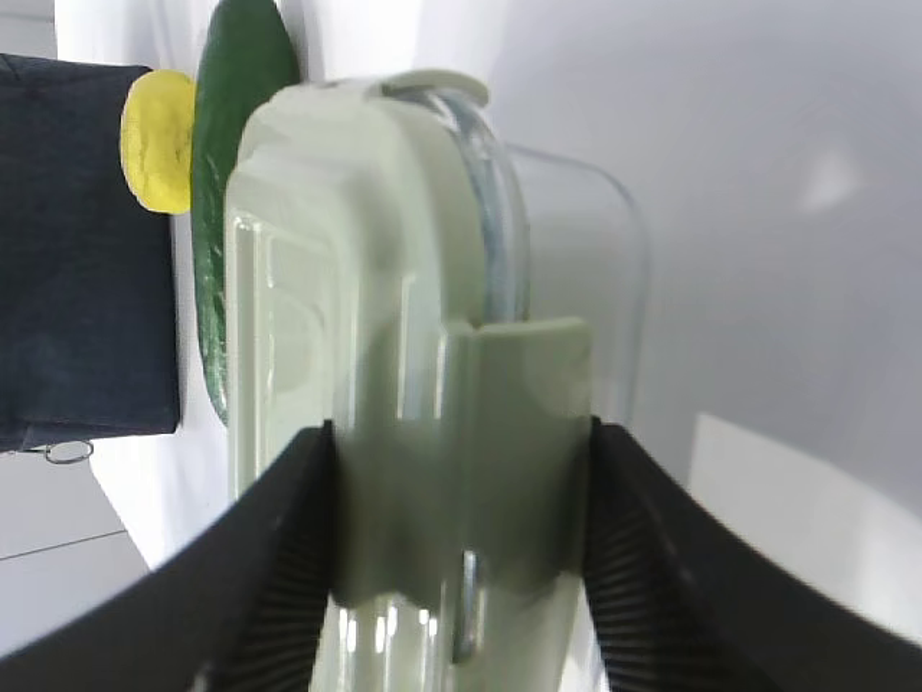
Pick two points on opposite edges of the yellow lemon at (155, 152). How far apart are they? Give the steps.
Real size ≈ 6.7 cm
Opposite edges: (153, 209), (159, 69)
Size in the image = √((159 − 153)² + (209 − 69)²) = 140 px
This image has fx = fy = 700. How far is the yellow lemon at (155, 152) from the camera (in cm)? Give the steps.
Distance = focal length × real size / size in the image = 700 × 6.7 / 140 = 33.5 cm
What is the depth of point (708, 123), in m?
0.127
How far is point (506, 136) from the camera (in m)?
0.174
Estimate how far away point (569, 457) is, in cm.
10.5
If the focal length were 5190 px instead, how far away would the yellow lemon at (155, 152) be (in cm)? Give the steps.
Distance = focal length × real size / size in the image = 5190 × 6.7 / 140 = 248.4 cm
